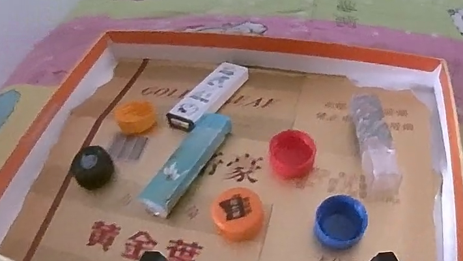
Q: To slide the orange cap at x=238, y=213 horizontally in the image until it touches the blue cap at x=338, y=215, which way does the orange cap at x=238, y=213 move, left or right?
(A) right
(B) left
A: (A)
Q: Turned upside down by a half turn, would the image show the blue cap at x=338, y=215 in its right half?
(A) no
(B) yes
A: (A)
